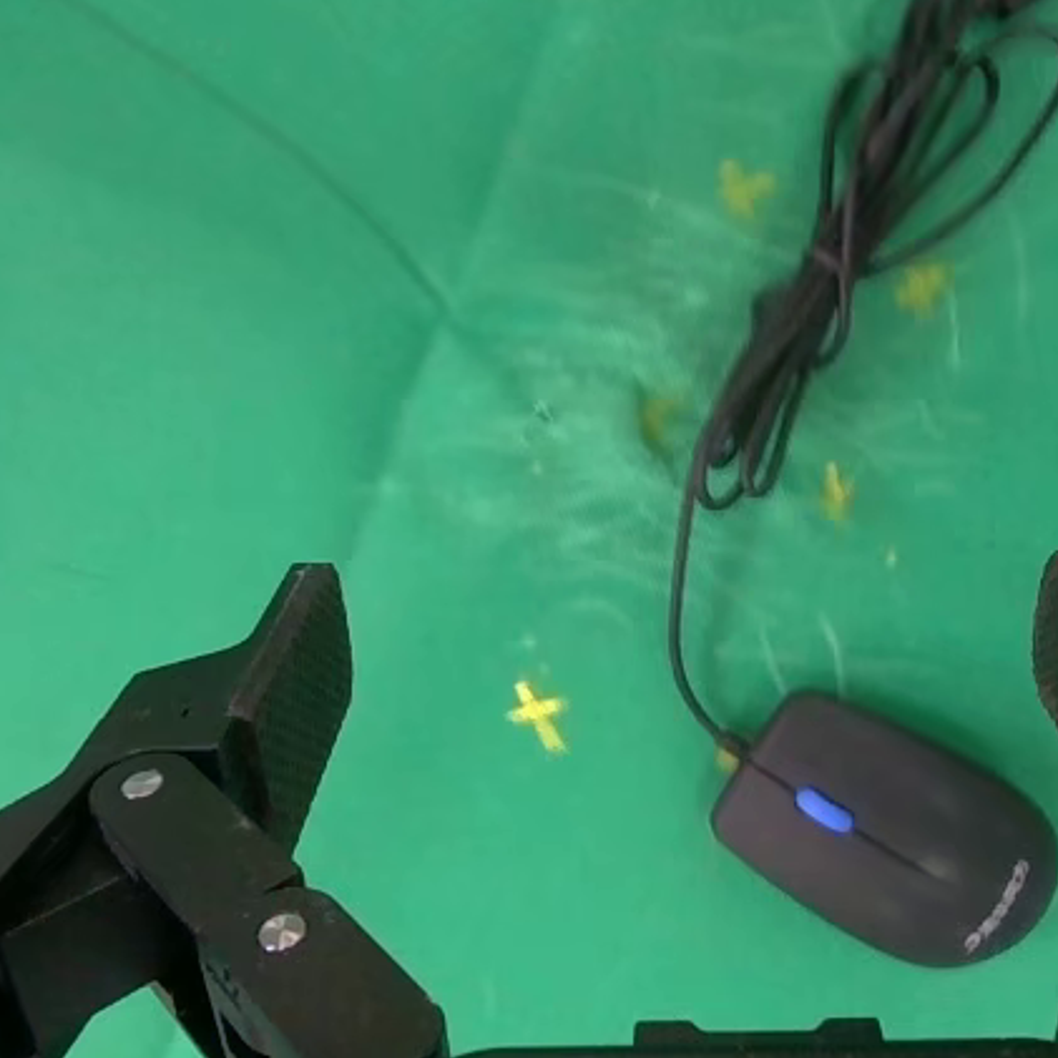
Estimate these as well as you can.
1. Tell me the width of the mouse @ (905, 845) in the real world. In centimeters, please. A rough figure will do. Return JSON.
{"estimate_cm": 6}
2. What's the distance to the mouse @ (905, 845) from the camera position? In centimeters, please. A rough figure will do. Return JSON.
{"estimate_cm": 30}
